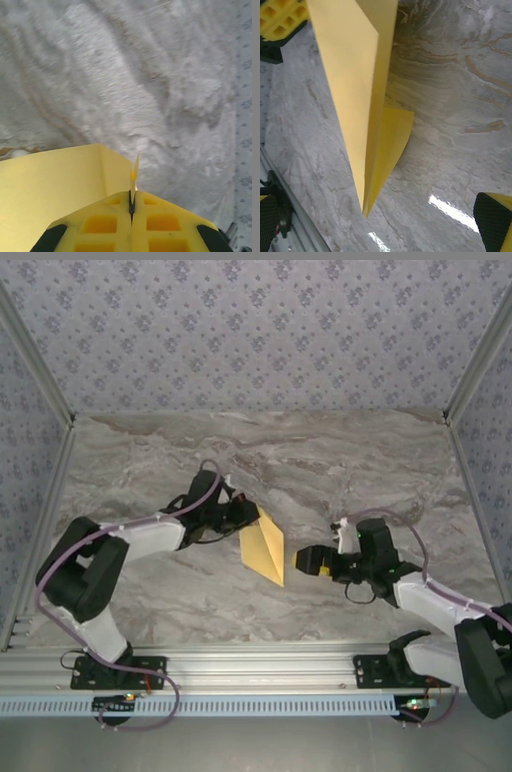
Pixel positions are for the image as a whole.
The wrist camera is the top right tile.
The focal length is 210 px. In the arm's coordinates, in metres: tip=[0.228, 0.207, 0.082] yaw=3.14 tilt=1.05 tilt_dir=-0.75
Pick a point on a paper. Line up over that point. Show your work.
Paper: pixel (357, 89)
Where the gripper would land: (459, 189)
Error right in the picture ≈ -0.029 m
Error up in the picture ≈ 0.066 m
Picture right, in the arm's axes = (cos(yaw), sin(yaw)) = (cos(3.14), sin(3.14)) = (-1.000, 0.002)
Picture up, in the arm's axes = (-sin(yaw), cos(yaw)) = (-0.002, -1.000)
Move = error right · picture right + error up · picture up = -0.029 · (-1.000, 0.002) + 0.066 · (-0.002, -1.000) = (0.029, -0.066) m
New position = tip + move = (0.228, 0.207) + (0.029, -0.066) = (0.257, 0.141) m
Distance to move = √(0.029² + (-0.066)²) = 0.072 m
Lined up already (within 0.02 m)? 0.072 ≥ 0.02, so no
